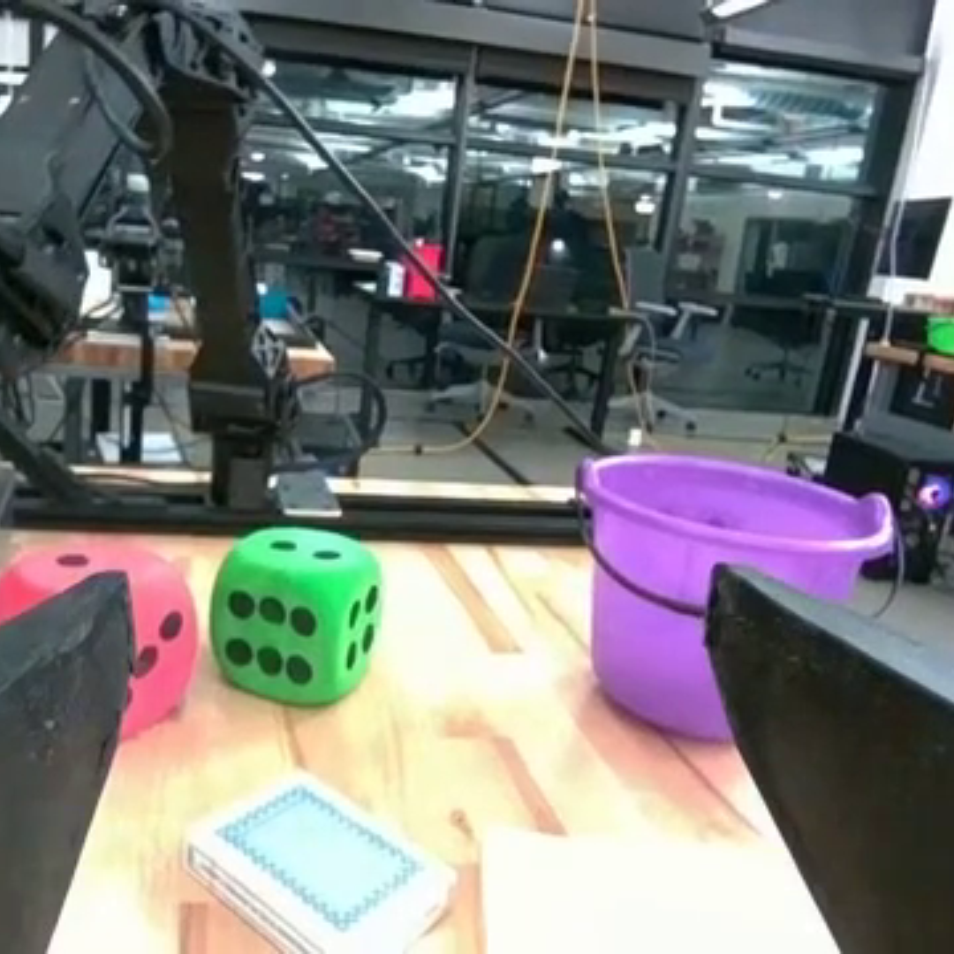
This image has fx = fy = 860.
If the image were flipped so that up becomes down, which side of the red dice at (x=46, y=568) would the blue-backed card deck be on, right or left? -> right
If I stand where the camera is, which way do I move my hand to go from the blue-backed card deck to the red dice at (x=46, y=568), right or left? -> left
